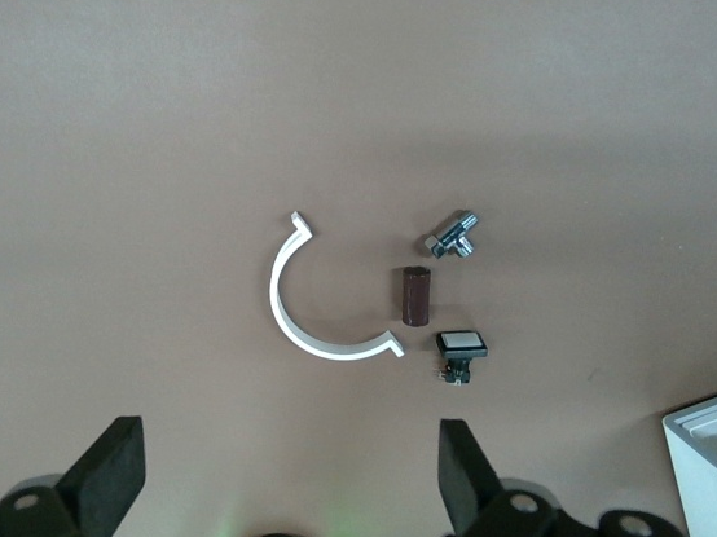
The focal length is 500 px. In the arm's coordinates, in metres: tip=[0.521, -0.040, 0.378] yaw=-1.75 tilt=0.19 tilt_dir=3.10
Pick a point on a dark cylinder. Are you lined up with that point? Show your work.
Dark cylinder: at (414, 277)
Spot straight below the gripper: (302, 220)
Offset right in the image ≈ 0.118 m
Offset up in the image ≈ -0.064 m
Image right, in the arm's axes = (cos(yaw), sin(yaw)) = (cos(-1.75), sin(-1.75)) = (-0.178, -0.984)
Image up, in the arm's axes = (-sin(yaw), cos(yaw)) = (0.984, -0.178)
Move = offset right × image right + offset up × image up = 0.118 × (-0.178, -0.984) + (-0.064) × (0.984, -0.178) = (-0.084, -0.105) m
Goal = tip + move = (0.521, -0.040) + (-0.084, -0.105) = (0.437, -0.145) m
Length of the move = √((-0.084)² + (-0.105)²) = 0.134 m
Lined up (within 0.02 m)? 0.134 ≥ 0.02, so no
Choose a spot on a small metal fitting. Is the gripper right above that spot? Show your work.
Small metal fitting: at (449, 238)
Spot straight below the gripper: (302, 220)
Offset right in the image ≈ 0.155 m
Offset up in the image ≈ -0.023 m
Image right, in the arm's axes = (cos(yaw), sin(yaw)) = (cos(-1.75), sin(-1.75)) = (-0.178, -0.984)
Image up, in the arm's axes = (-sin(yaw), cos(yaw)) = (0.984, -0.178)
Move = offset right × image right + offset up × image up = 0.155 × (-0.178, -0.984) + (-0.023) × (0.984, -0.178) = (-0.050, -0.148) m
Goal = tip + move = (0.521, -0.040) + (-0.050, -0.148) = (0.471, -0.188) m
Length of the move = √((-0.050)² + (-0.148)²) = 0.156 m
Lined up (within 0.02 m)? 0.156 ≥ 0.02, so no
